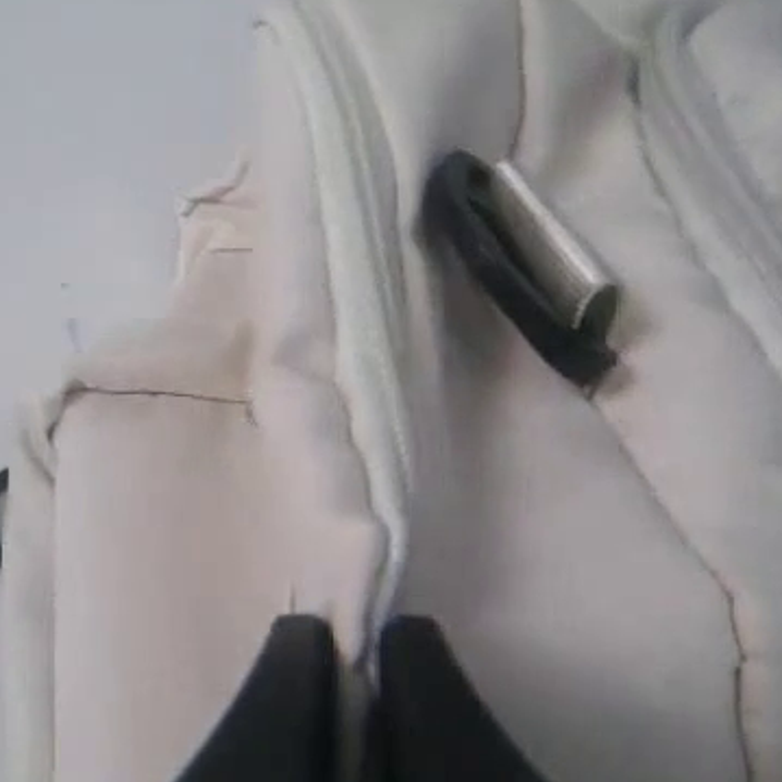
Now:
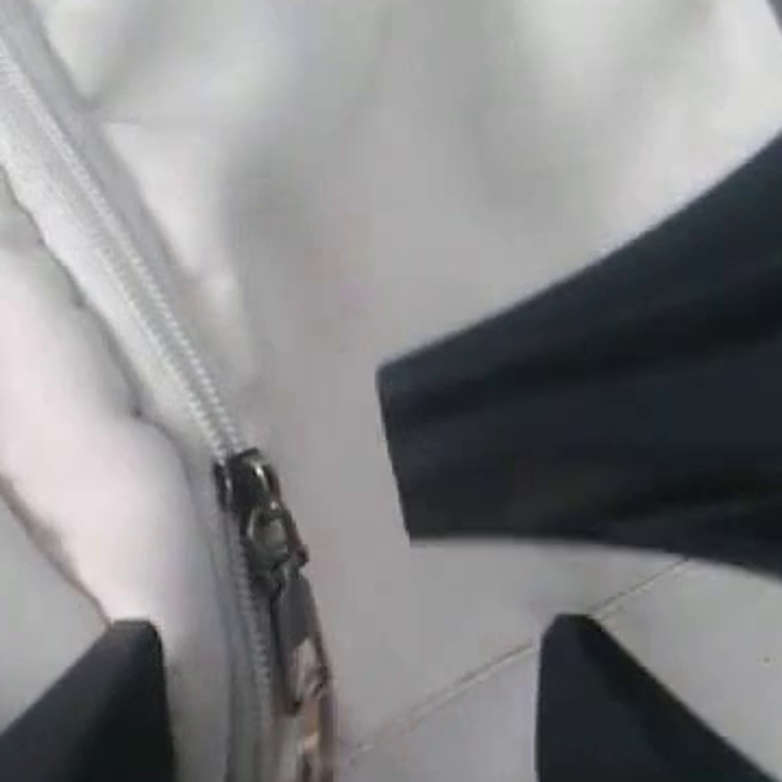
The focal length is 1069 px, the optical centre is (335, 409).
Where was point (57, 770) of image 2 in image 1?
on the gripper
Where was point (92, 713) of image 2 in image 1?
on the gripper
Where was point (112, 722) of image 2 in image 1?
on the gripper
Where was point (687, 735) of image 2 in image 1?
on the gripper
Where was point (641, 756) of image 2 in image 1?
on the gripper
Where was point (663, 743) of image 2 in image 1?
on the gripper
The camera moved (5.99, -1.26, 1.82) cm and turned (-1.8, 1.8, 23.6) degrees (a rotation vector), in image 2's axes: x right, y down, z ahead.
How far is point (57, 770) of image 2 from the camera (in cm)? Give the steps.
Same point in image 1: it moves with the camera, so can't triangulate
Depth by eye ≈ 8.4 cm
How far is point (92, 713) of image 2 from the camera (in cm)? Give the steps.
Same point in image 1: it moves with the camera, so can't triangulate
Depth by eye ≈ 9.3 cm
